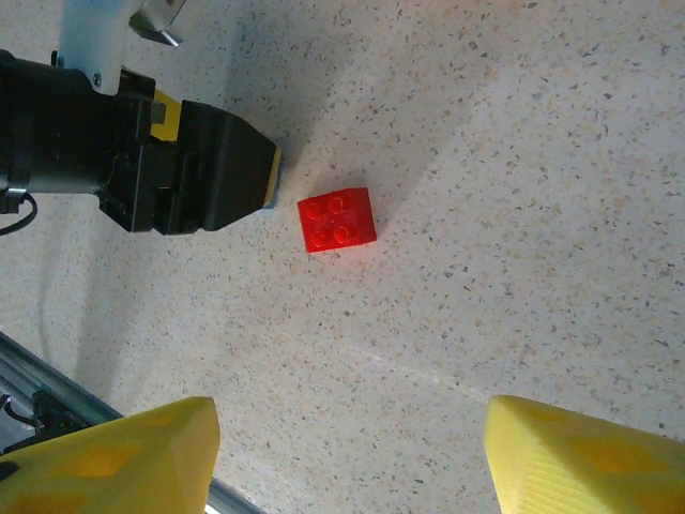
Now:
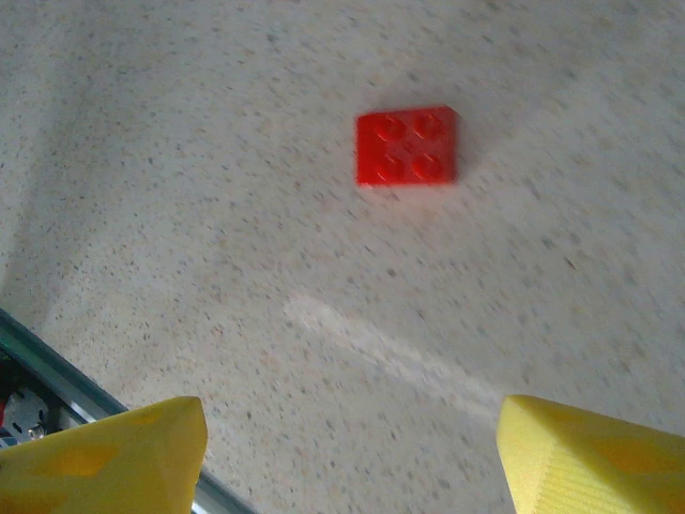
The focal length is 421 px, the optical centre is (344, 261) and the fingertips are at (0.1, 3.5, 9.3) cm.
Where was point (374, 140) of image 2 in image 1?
[307, 220]
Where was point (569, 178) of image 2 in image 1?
[451, 224]
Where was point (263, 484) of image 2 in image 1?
[288, 503]
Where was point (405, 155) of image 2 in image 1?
[327, 228]
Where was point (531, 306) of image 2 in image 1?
[447, 325]
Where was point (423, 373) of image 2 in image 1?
[384, 390]
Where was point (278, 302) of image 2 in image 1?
[273, 348]
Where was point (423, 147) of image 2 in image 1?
[337, 220]
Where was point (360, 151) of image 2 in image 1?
[303, 227]
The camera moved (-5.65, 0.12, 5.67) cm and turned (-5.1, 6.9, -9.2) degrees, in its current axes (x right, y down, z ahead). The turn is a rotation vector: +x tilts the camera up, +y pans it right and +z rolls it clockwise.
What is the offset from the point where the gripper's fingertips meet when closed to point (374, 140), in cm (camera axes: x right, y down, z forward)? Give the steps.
Match in image 1: (307, 220)
Lens distortion: small
With the camera's turn undone = (307, 220) rotated by (5.1, -6.9, 9.2) degrees = (265, 171)
Disparity in x = 265 − 374 = -109 px
Pixels from centre = 265 − 344 = -79 px
Depth = (focal length × move right − pixels from centre × move ahead) / disparity = (421 × (-5.65) − (-79) × 5.67) / (-109) = (-2378.65 − (-447.93)) / (-109) = -1930.72 / (-109) = 17.7 cm
Right of the camera = (x − centre x) × depth / focal length = (374 − 344) × 17.7 / 421 = 1.3 cm
Down from the camera = (y − centre y) × depth / focal length = (140 − 261) × 17.7 / 421 = -5.1 cm
Offset = (right, down, depth) − fingertips = (1.3, -5.1, 17.7) − (0.1, 3.5, 9.3) = (1.2, -8.6, 8.4) cm
Between the fingers? no
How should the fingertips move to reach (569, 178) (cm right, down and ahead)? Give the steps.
Match in image 1: (451, 224)
Lens distortion: small
With the camera's turn undone = (451, 224) rotated by (5.1, -6.9, 9.2) degrees = (407, 201)
Disparity in x = 407 − 569 = -162 px
Pixels from centre = 407 − 344 = 63 px
Depth = (focal length × move right − pixels from centre × move ahead) / disparity = (421 × (-5.65) − 63 × 5.67) / (-162) = (-2378.65 − 357.21) / (-162) = -2735.86 / (-162) = 16.9 cm
Right of the camera ≈ 9.2 cm
Down from the camera ≈ -3.4 cm
Offset = (right, down, depth) − fingertips = (9.2, -3.4, 16.9) − (0.1, 3.5, 9.3) = (9.1, -6.9, 7.6) cm
Between the fingers? no
